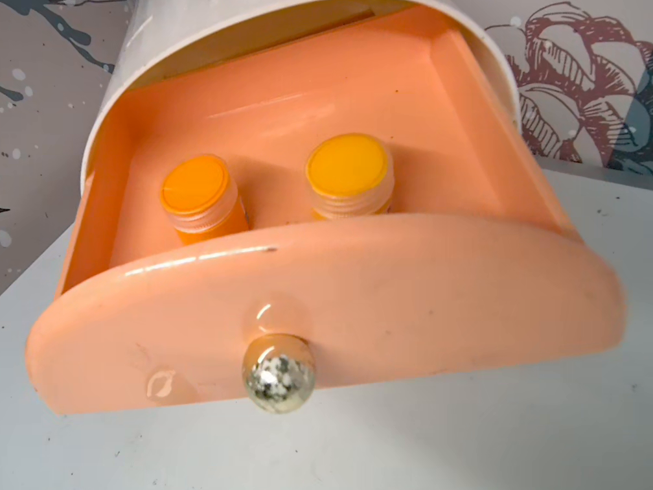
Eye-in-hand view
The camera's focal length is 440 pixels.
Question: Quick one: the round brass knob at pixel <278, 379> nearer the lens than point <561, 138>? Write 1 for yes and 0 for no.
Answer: 1

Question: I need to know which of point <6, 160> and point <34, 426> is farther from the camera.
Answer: Point <6, 160>.

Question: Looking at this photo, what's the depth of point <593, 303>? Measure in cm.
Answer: 14.3cm.

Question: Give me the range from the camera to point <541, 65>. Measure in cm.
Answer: 45.7cm.

